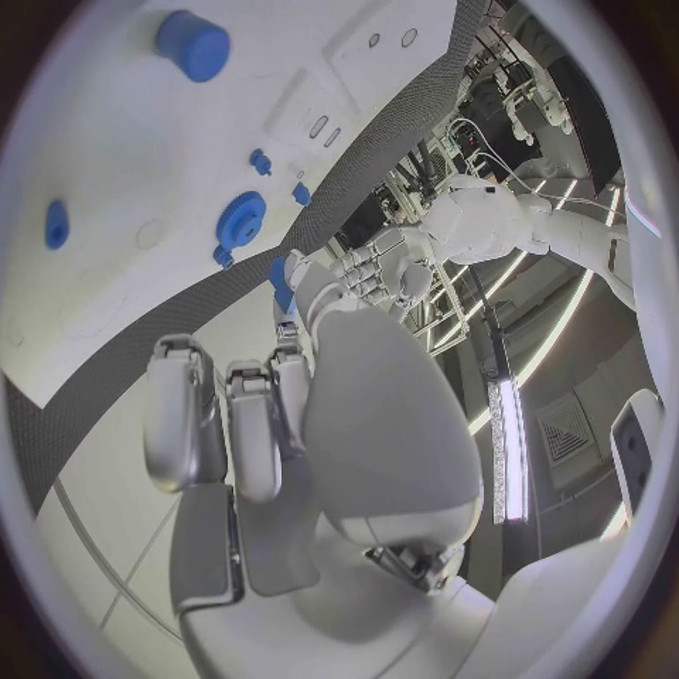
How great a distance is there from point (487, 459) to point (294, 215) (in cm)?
278.0

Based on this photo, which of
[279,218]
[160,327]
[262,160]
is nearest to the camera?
[262,160]

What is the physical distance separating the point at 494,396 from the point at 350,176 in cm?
68.7

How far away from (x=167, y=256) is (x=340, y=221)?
58.3 centimetres

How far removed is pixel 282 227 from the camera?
0.31 meters

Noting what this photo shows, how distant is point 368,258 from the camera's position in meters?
0.23

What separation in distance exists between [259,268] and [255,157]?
0.878 feet

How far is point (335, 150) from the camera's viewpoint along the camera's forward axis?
21.8 cm

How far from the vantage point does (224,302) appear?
36.1cm

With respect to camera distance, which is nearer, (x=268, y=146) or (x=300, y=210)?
(x=268, y=146)

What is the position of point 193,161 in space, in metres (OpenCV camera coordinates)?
(-0.095, -0.097, 0.088)

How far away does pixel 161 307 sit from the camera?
0.583ft

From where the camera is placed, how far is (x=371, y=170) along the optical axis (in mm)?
399

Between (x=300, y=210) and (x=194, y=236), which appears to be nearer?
(x=194, y=236)

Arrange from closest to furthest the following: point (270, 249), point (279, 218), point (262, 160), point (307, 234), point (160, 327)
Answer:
point (262, 160) < point (160, 327) < point (279, 218) < point (270, 249) < point (307, 234)

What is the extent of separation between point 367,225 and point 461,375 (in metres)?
2.34

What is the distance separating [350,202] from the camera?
514 millimetres

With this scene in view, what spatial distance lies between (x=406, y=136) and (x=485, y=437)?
273.8cm

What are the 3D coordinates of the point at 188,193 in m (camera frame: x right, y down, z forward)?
(-0.109, -0.089, 0.105)

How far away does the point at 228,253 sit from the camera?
0.663 ft

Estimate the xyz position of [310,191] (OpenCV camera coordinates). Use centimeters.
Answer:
(-3.6, -19.2, 27.6)

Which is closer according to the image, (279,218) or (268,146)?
(268,146)

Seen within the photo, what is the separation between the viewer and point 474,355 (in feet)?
8.50
